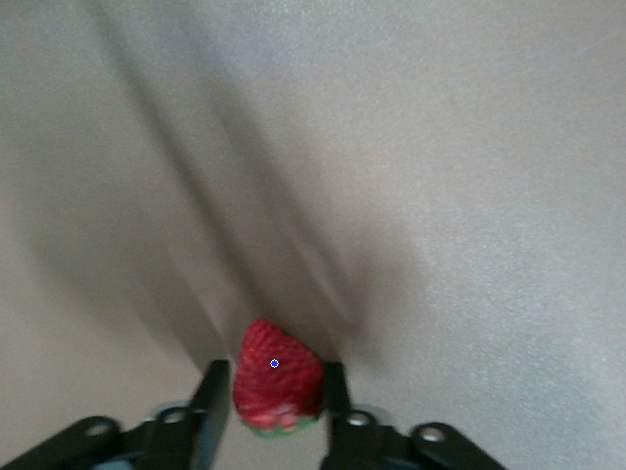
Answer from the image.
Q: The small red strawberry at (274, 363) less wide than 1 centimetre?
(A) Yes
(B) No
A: B
